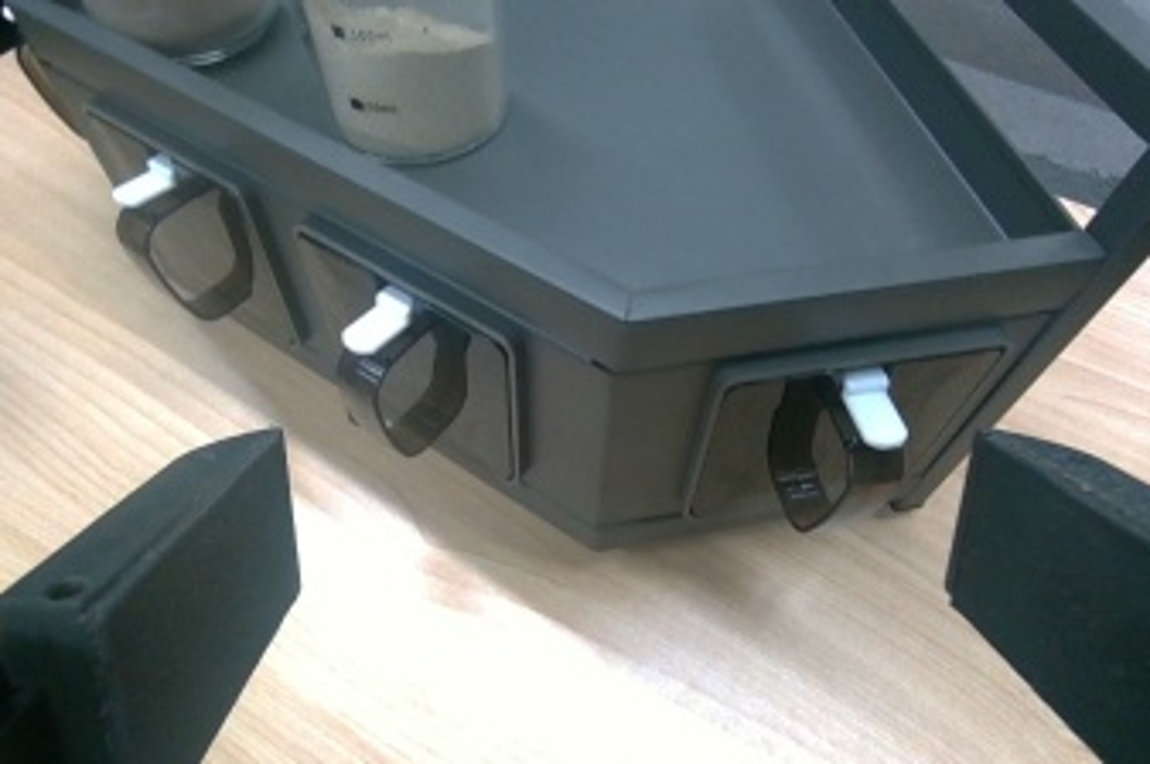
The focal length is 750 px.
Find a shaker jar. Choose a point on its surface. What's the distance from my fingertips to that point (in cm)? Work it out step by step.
Where the fingertips would meet: at (616, 453), depth ≈ 11.2 cm
Shaker jar: at (407, 52), depth ≈ 19.5 cm
Forward = object depth - fingertip depth = 19.5 - 11.2 = 8.3 cm
Right of the fingertips ≈ -4.8 cm
Down from the fingertips ≈ -10.1 cm
Distance = √(forward² + right² + down²) = √(8.3² + (-4.8)² + (-10.1)²) = 13.9 cm
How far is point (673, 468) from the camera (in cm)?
22.5
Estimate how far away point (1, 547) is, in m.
0.292
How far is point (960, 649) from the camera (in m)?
0.266
